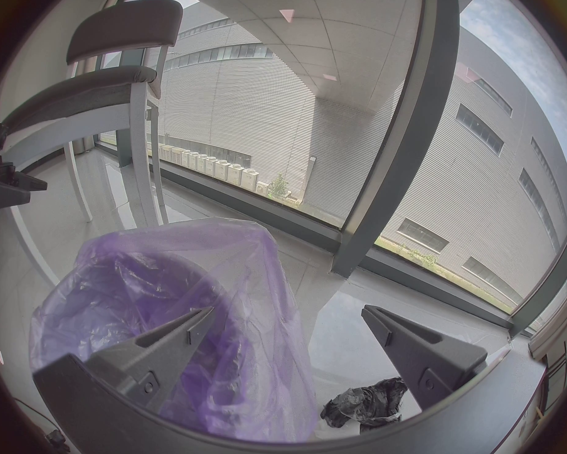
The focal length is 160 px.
Which one is more in the foreground, the surface at column 283, row 218 or the surface at column 320, row 296?
The surface at column 320, row 296
Farther one, the surface at column 167, row 201 or the surface at column 345, row 180?
The surface at column 167, row 201
Is the distance from the camera to the surface at column 224, row 118 greater than the distance to the surface at column 370, row 150? (yes/no)
Yes
Depth to the surface at column 382, row 250, please. Use centimetres.
55.8cm
how far apart the surface at column 167, row 201 and the surface at column 283, row 218
Use centimetres.
51.7cm
